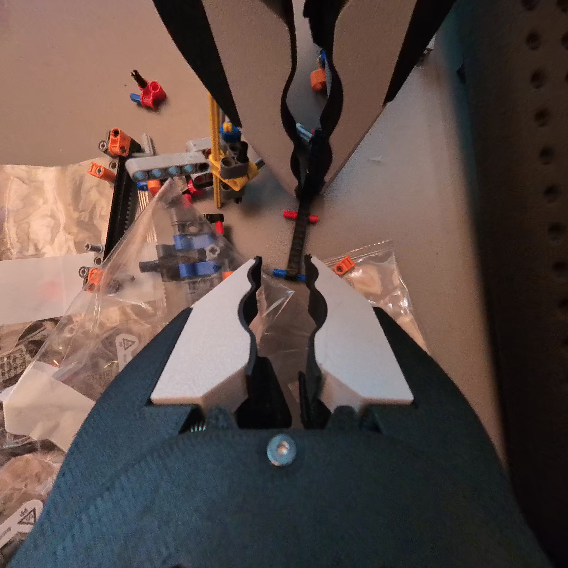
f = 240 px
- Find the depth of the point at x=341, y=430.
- The point at x=341, y=430 sits about 6 cm away.
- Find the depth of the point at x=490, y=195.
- The point at x=490, y=195 sits about 15 cm away.
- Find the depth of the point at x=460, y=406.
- The point at x=460, y=406 sits about 6 cm away.
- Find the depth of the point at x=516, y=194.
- The point at x=516, y=194 sits about 14 cm away.
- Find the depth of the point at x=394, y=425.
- The point at x=394, y=425 sits about 6 cm away.
